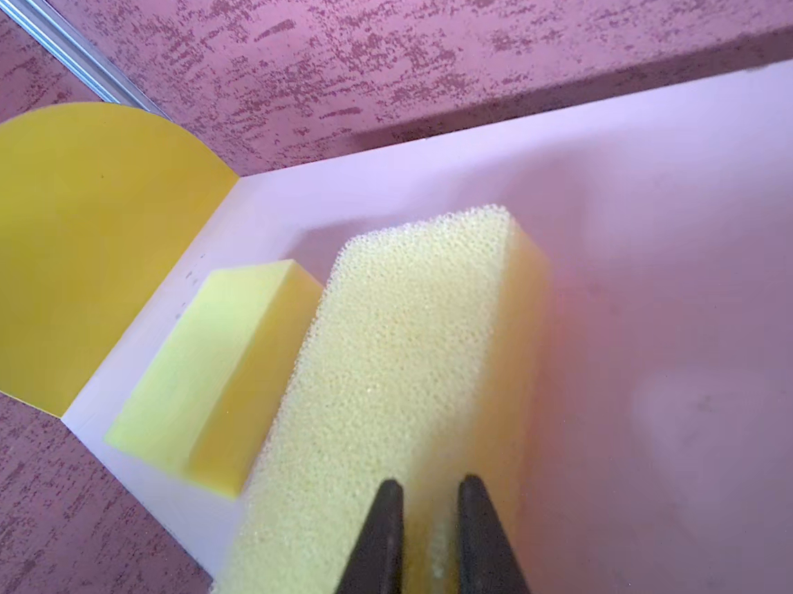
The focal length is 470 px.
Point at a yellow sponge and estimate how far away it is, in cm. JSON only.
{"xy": [406, 400], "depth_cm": 11.7}
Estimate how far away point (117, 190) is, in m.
0.328
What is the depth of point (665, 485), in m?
0.102
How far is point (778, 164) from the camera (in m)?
0.132
